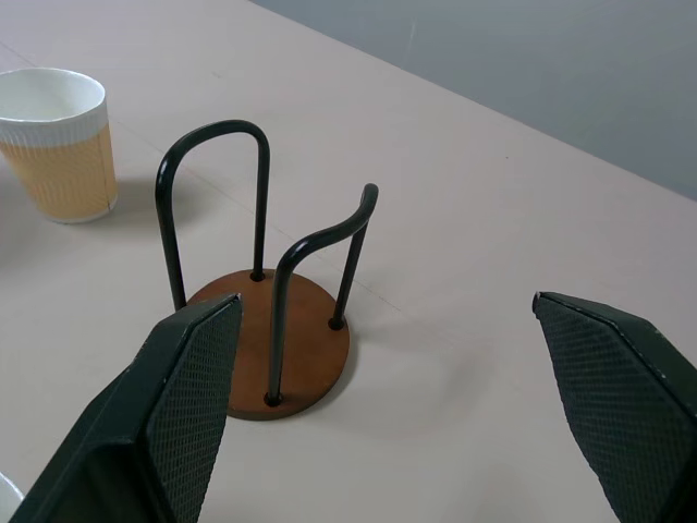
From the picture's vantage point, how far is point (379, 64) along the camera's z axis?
2.063 feet

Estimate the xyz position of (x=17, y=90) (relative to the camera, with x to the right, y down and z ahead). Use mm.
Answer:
(-218, -115, 285)

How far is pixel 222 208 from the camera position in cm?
34.5

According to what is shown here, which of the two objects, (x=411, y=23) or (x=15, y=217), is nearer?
(x=15, y=217)

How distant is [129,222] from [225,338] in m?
0.27

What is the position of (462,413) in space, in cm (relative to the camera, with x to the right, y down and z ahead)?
(7.0, 8.8, 25.0)

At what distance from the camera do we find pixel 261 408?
0.23 m

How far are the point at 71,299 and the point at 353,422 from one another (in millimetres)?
189

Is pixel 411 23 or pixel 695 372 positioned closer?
pixel 695 372

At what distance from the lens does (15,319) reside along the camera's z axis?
248 mm

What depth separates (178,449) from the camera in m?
0.07

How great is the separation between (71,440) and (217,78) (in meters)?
0.52

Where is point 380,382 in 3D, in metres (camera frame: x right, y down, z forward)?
(0.023, 0.073, 0.259)

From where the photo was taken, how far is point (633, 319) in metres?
0.08

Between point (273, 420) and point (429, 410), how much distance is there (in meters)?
0.09

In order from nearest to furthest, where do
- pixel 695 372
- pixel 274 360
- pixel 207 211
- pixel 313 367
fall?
pixel 695 372
pixel 274 360
pixel 313 367
pixel 207 211

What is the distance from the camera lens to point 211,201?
0.35 metres

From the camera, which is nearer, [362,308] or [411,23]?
[362,308]

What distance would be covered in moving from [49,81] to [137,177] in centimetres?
8.8

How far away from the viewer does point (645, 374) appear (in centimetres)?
6.6

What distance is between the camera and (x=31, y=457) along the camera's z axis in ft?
0.66

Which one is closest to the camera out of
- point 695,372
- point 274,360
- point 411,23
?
point 695,372

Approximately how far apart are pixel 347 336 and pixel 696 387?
217mm
